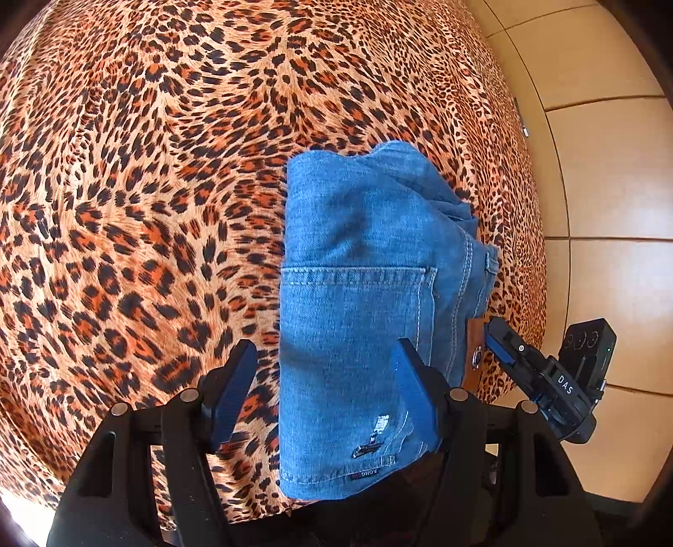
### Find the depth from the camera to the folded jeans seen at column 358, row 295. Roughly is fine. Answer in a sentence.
The camera is 127 mm from the folded jeans seen at column 358, row 295.

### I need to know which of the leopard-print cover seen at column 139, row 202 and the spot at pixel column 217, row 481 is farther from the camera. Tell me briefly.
The spot at pixel column 217, row 481.

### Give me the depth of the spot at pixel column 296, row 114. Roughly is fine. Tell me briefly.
Roughly 150 mm.

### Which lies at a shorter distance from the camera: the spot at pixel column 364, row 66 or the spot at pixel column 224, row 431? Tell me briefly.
Closer: the spot at pixel column 224, row 431

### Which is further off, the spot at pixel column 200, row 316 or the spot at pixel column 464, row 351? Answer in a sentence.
That would be the spot at pixel column 464, row 351.

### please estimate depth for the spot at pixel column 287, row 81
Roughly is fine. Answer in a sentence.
It's roughly 145 mm from the lens.

